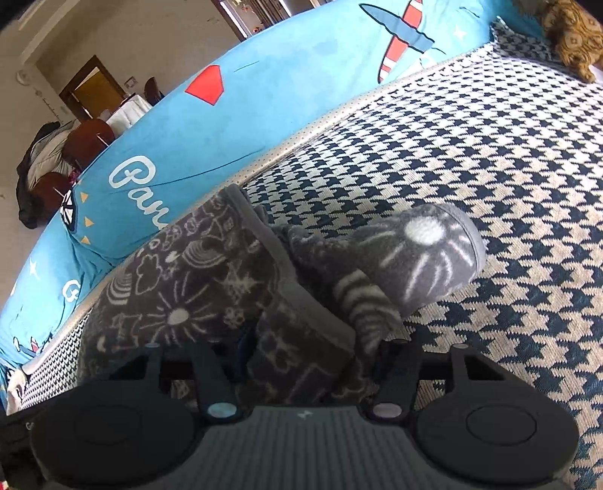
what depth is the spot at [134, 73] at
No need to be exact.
Around 265 cm.
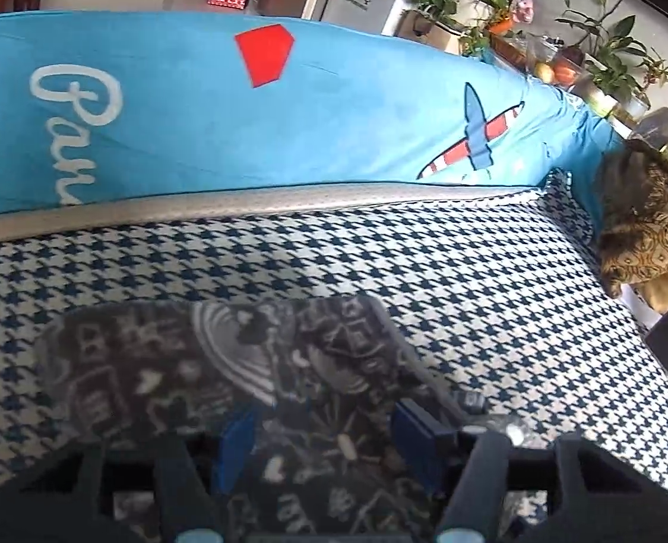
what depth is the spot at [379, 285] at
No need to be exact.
Around 41 cm.
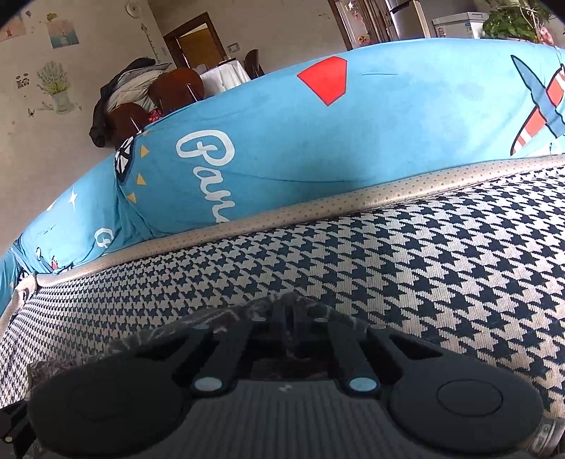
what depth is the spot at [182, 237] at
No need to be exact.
Around 35 cm.
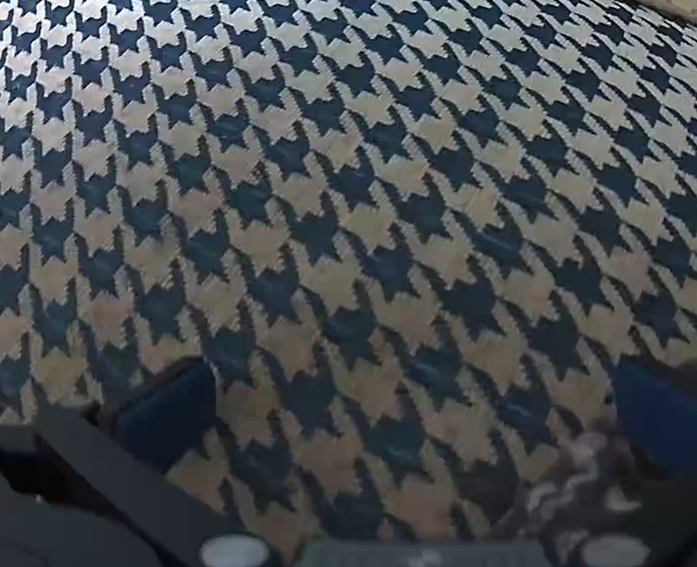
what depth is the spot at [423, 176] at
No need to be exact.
Around 20 cm.
